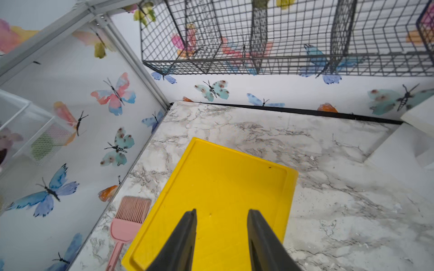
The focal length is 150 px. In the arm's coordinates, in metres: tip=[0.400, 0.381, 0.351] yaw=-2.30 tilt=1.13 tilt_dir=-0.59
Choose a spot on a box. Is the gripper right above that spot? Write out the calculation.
Box: pixel (223, 178)
Where the gripper would land: (258, 248)
Error right in the image ≈ -0.024 m
Error up in the image ≈ 0.072 m
Image right, in the arm's axes = (cos(yaw), sin(yaw)) = (cos(-2.30), sin(-2.30)) = (-0.666, -0.746)
Image up, in the arm's axes = (-sin(yaw), cos(yaw)) = (0.746, -0.666)
Move = error right × image right + error up × image up = -0.024 × (-0.666, -0.746) + 0.072 × (0.746, -0.666) = (0.070, -0.030) m
Target = tip + move = (0.400, 0.381) + (0.070, -0.030) = (0.470, 0.351) m
Length of the move = √(0.070² + (-0.030)²) = 0.076 m
Lined up (within 0.02 m)? 0.076 ≥ 0.02, so no
